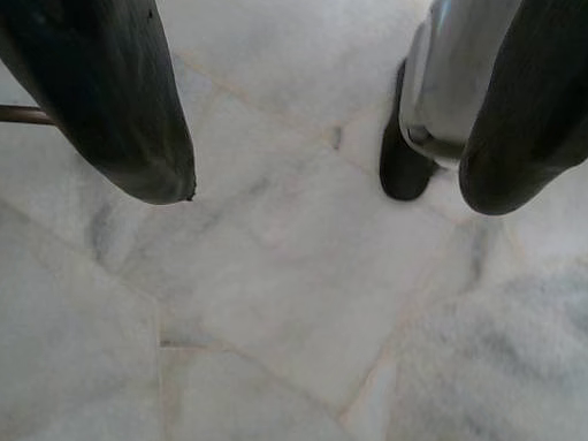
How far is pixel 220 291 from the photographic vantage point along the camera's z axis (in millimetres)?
648

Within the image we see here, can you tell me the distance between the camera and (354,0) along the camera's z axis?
2.064 ft

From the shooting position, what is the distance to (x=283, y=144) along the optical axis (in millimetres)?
638

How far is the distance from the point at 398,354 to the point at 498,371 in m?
0.133

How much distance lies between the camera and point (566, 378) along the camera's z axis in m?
0.564

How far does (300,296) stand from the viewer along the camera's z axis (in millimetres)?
627

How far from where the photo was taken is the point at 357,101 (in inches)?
24.50

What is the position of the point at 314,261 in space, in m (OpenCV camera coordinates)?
(0.029, 0.058, 0.625)

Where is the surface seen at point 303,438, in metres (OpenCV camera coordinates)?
(0.013, 0.302, 0.619)

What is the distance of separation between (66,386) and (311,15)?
0.644 meters

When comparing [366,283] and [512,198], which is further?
[366,283]

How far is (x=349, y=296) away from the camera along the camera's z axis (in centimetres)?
61.6

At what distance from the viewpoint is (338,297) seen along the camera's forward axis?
2.029ft

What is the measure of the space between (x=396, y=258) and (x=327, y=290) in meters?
0.103

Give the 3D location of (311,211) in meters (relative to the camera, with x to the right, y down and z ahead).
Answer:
(0.024, -0.011, 0.628)

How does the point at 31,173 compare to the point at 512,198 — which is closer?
the point at 512,198

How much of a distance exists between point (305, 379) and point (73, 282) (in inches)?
14.61

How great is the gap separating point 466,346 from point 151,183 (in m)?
0.584

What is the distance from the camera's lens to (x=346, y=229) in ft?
2.032

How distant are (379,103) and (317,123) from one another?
0.088 metres
